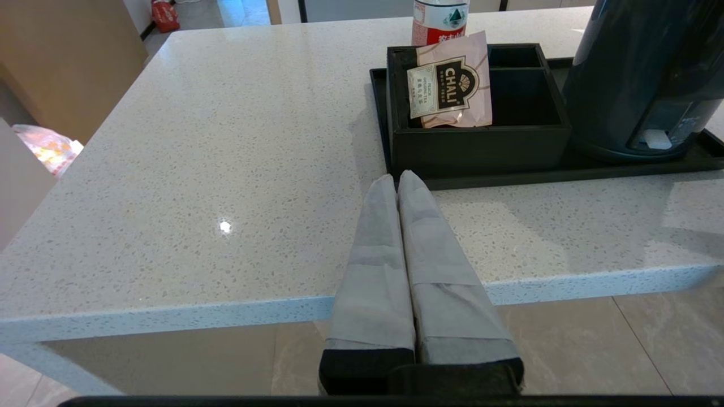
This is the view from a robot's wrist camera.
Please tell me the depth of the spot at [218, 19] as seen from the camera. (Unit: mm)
approximately 3118 mm

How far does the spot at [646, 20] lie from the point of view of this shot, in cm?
approximately 29.5 cm

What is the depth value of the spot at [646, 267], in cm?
approximately 31.0 cm

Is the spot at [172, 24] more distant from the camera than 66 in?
yes

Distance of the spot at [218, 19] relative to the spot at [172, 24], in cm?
approximately 36.2 cm

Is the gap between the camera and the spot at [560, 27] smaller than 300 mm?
no

